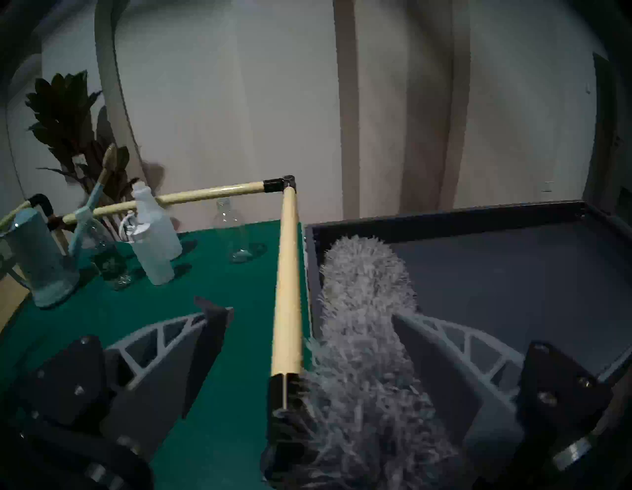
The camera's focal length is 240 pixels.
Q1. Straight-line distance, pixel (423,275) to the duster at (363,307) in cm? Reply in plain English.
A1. Going straight from pixel (423,275) to the duster at (363,307) covers 20 centimetres.

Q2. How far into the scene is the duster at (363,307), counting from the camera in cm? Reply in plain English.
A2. The photo places the duster at (363,307) at a depth of 22 centimetres.

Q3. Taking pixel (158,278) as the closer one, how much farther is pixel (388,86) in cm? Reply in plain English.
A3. Pixel (388,86) is farther from the camera than pixel (158,278) by 92 centimetres.

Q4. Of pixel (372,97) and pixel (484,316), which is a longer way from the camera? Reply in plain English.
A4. Of pixel (372,97) and pixel (484,316), the one farther from the camera is pixel (372,97).

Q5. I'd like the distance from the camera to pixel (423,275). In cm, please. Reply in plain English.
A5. Pixel (423,275) sits 37 centimetres from the camera.

